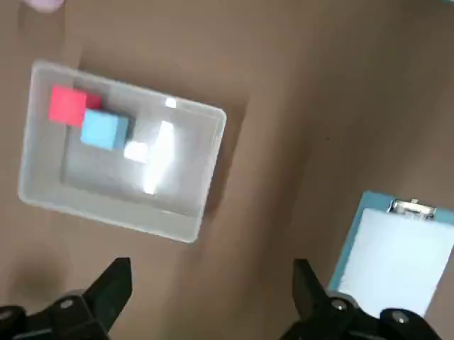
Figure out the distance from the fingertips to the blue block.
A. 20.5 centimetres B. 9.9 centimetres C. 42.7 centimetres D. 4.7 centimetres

C

